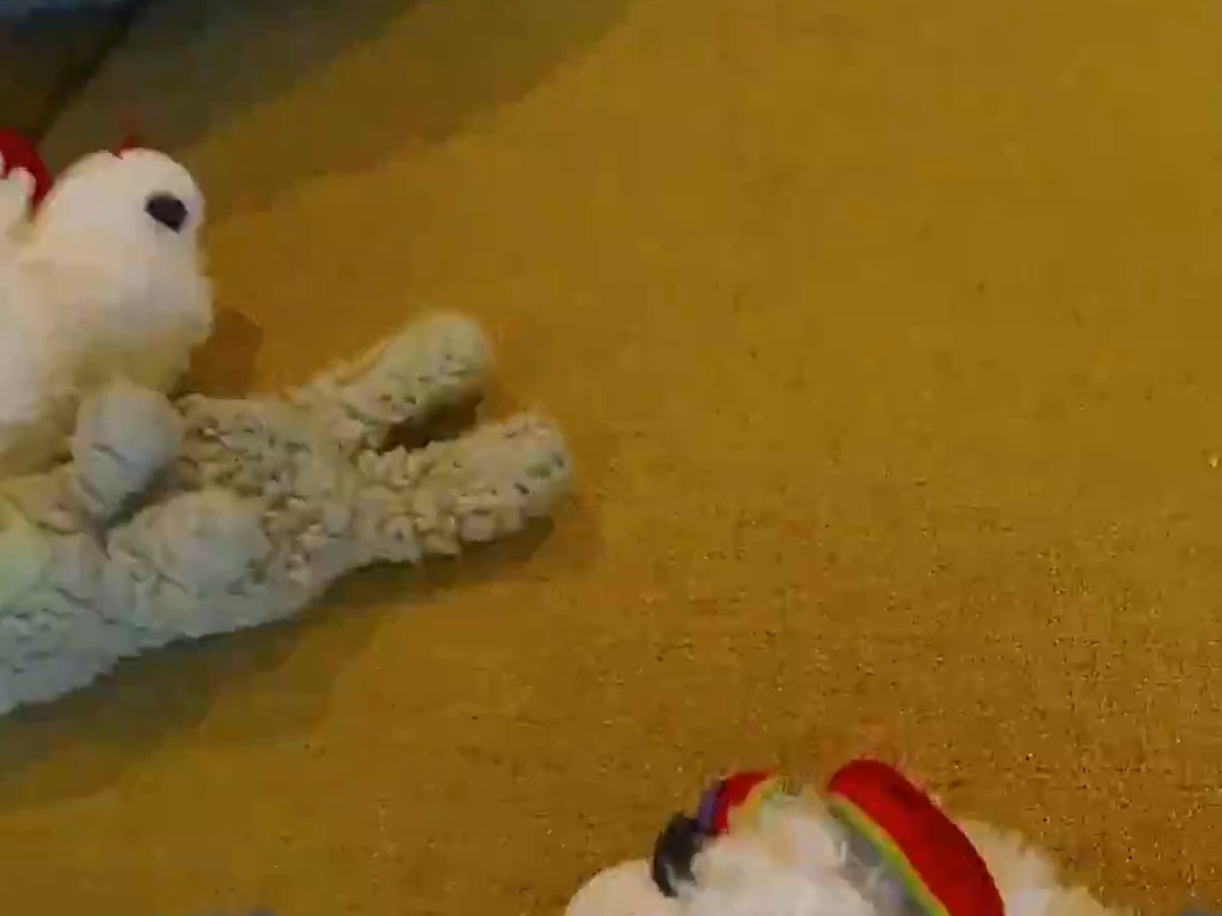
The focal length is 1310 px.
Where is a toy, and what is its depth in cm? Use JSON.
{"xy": [33, 581], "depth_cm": 26.6}
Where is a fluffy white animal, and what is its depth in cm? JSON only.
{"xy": [20, 292], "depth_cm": 31.1}
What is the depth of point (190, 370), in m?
0.365
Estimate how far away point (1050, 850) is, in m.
0.264
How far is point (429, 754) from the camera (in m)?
0.280
